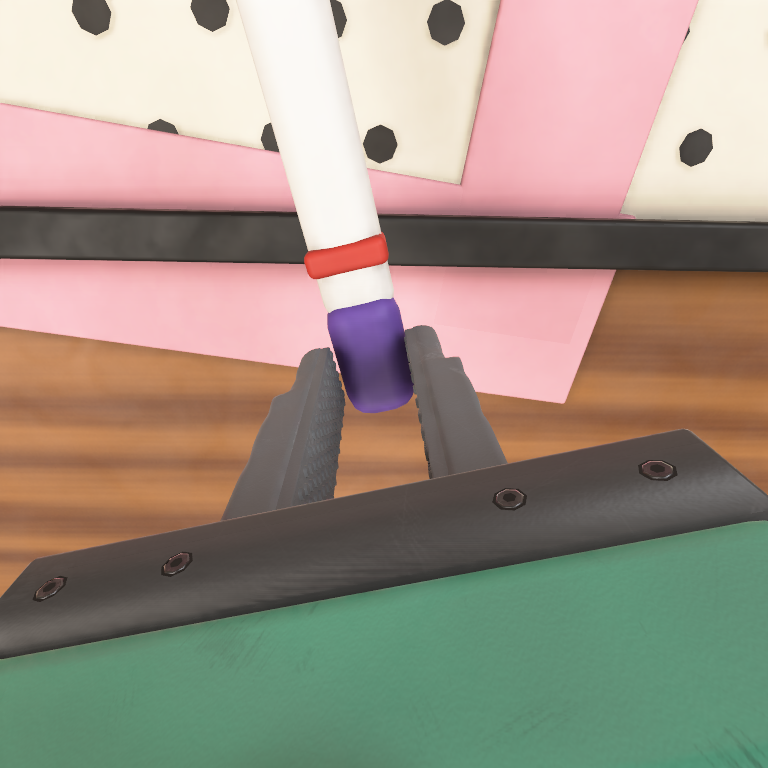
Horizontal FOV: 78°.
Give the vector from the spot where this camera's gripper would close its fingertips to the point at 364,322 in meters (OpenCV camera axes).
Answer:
(-0.003, -0.015, -0.011)

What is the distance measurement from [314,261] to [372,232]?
0.023 meters

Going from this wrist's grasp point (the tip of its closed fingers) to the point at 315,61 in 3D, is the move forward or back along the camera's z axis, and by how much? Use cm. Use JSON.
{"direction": "back", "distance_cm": 4.2}

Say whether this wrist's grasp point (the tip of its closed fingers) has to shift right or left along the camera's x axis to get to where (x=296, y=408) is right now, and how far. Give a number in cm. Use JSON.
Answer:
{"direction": "left", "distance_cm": 2.1}

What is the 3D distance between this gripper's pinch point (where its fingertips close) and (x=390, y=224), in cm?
9.7

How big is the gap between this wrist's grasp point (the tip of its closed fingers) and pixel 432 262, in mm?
95

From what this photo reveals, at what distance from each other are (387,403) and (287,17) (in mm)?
129

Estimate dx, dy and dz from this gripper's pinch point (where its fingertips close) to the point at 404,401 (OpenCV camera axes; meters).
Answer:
(0.012, 0.014, 0.005)

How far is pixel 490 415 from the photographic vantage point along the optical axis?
318mm

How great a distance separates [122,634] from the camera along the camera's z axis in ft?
0.204

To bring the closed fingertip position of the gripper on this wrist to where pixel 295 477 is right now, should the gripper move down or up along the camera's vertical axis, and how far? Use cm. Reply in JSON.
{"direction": "down", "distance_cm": 2.8}

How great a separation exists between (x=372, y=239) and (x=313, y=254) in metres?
0.021

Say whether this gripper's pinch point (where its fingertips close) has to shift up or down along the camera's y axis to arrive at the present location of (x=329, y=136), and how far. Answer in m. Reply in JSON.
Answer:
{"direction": "up", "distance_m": 0.072}

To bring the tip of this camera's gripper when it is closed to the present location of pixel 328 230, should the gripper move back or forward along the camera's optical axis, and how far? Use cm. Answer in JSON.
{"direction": "back", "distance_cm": 2.1}

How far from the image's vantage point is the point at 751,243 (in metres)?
0.254

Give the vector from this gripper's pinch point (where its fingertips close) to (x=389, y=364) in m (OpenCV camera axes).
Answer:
(0.006, 0.000, -0.004)

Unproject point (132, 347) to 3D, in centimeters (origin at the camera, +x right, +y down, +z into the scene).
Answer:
(-15.6, -2.3, 29.2)

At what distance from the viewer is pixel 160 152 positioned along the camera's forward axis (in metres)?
0.240

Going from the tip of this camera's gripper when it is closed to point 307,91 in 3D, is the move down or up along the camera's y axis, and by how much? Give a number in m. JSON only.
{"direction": "up", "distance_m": 0.084}

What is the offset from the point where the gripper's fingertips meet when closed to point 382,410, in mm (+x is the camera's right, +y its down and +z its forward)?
(3, 18, 8)
